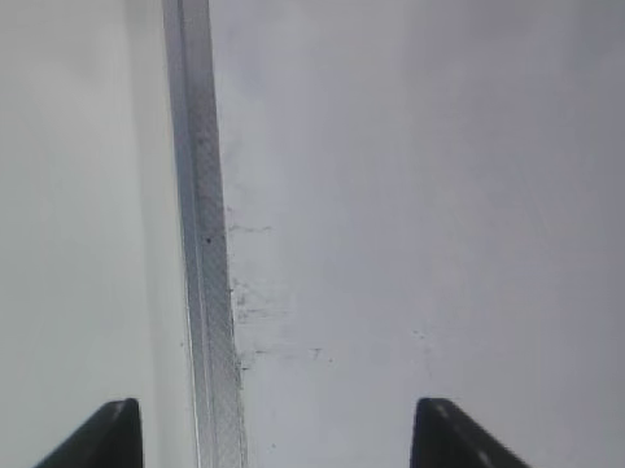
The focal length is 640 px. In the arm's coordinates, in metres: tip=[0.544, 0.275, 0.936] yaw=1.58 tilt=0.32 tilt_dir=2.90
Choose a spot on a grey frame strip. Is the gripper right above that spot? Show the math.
Grey frame strip: pixel (218, 411)
Spot straight below the gripper: (245, 339)
Offset right in the picture ~ -0.010 m
Offset up in the picture ~ -0.028 m
Picture right, in the arm's axes = (cos(yaw), sin(yaw)) = (cos(1.58), sin(1.58)) = (-0.009, 1.000)
Picture up, in the arm's axes = (-sin(yaw), cos(yaw)) = (-1.000, -0.009)
Move = offset right * picture right + offset up * picture up = -0.010 * (-0.009, 1.000) + (-0.028) * (-1.000, -0.009) = (0.028, -0.010) m
Target = tip + move = (0.544, 0.275) + (0.028, -0.010) = (0.572, 0.265) m
Distance to move = sqrt(0.028**2 + (-0.010)**2) = 0.030 m
Lined up (within 0.02 m)? 0.030 >= 0.02, so no
